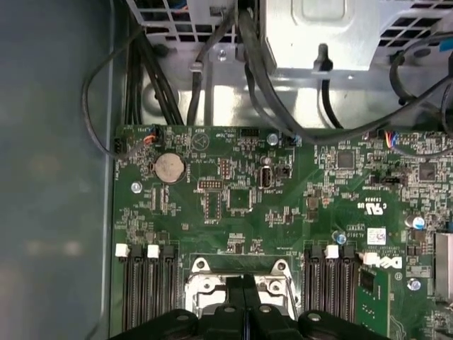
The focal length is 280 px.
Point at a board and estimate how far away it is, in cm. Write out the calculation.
Position in the image: (253, 197)
Edges: (112, 230), (434, 234)
Apparent span = sqrt((434 - 112)**2 + (234 - 230)**2) = 322 px
True span ~ 22.6 cm
Distance = focal length * true span / apparent span = 280 * 22.6 / 322 = 19.7 cm
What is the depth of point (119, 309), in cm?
19.2
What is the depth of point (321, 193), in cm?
19.6
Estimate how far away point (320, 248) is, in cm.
18.6
